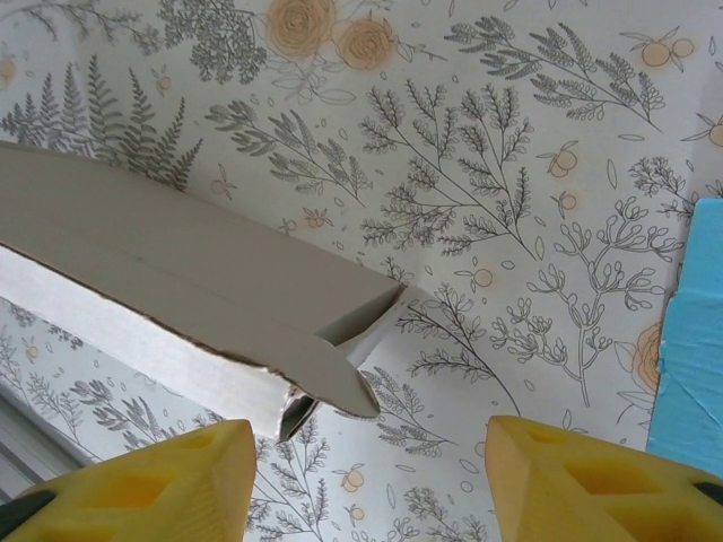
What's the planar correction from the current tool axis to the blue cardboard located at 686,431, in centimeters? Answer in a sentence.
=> The sideways and vertical offset from the gripper's axis to the blue cardboard located at 686,431 is 14.8 centimeters to the right and 8.1 centimeters down.
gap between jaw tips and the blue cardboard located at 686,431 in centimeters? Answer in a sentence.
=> The blue cardboard located at 686,431 is located 18.6 centimeters from the end effector's fingertips.
